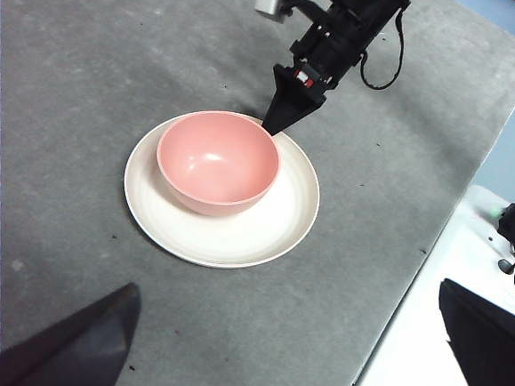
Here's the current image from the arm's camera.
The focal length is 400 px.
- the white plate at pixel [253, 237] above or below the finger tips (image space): Above.
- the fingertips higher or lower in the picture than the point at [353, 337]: Higher.
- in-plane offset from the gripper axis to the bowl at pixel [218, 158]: Left by 84 mm, then down by 51 mm.
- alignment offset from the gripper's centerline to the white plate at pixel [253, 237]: Left by 40 mm, then down by 115 mm.
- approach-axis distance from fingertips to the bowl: 340 mm.
